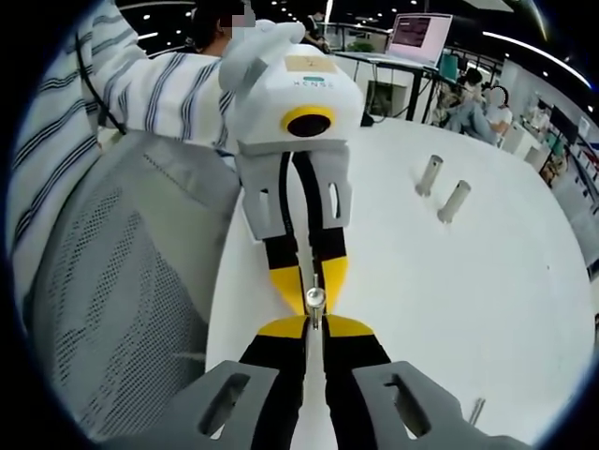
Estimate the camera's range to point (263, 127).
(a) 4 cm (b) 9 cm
b

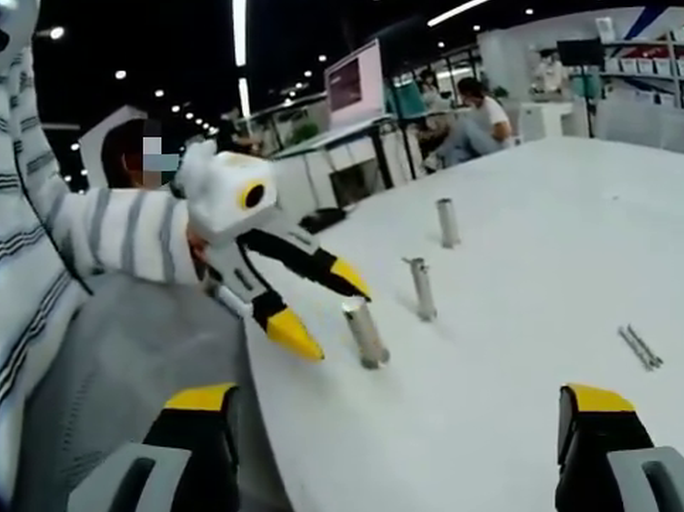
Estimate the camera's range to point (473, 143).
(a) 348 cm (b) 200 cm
b

